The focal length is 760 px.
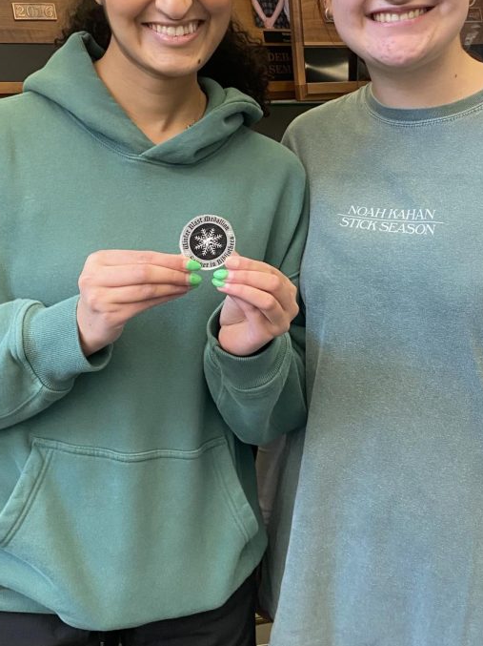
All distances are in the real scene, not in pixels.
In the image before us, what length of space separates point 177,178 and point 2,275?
0.91 feet

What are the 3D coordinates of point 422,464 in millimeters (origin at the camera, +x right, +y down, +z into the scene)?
(246, 189, 1053)

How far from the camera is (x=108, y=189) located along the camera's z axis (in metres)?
1.07

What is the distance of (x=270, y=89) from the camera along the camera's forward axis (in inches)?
62.0

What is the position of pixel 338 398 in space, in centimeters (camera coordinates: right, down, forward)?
(14, 10, 109)

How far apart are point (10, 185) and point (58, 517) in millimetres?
456

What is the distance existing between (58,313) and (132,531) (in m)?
0.33

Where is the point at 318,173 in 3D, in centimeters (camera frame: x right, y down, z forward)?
(12, -23, 116)

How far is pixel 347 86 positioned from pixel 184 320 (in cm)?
77

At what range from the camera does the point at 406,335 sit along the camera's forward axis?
3.39 feet

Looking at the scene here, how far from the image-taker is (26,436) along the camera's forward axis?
1093mm

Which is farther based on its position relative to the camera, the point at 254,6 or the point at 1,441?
the point at 254,6

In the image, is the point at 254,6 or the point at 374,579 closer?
the point at 374,579

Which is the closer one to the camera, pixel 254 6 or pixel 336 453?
pixel 336 453

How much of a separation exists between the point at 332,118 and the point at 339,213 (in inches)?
7.3

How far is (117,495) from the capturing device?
1.08 meters

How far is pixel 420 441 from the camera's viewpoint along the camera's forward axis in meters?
1.05

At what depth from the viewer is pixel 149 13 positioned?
1.01 metres

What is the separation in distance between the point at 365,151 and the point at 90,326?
48cm

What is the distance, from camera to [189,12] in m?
1.01

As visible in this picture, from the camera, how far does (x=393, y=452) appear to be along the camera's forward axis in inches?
42.0
